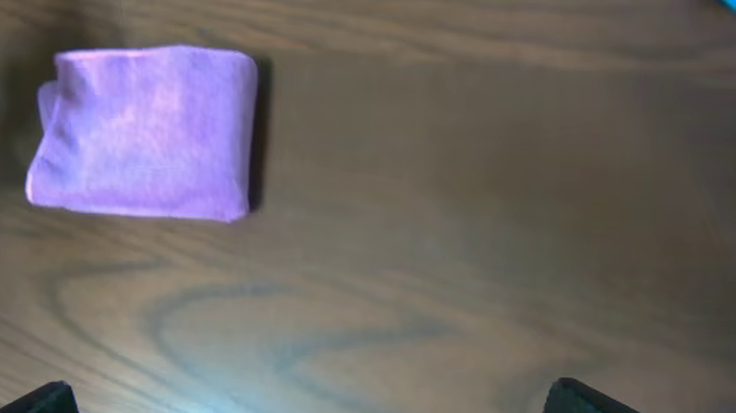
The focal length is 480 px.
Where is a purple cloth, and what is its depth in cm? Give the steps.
Pixel: (145, 110)
Edges: (43, 122), (251, 137)
Size in pixels = √((251 - 43)² + (137 - 122)²) = 209 px
Real size ≈ 15.2 cm
Distance from the camera = focal length · real size / size in pixels = 480 · 15.2 / 209 = 34.9 cm
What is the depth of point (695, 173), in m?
0.27
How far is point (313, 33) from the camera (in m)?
0.36
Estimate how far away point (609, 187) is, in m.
0.28
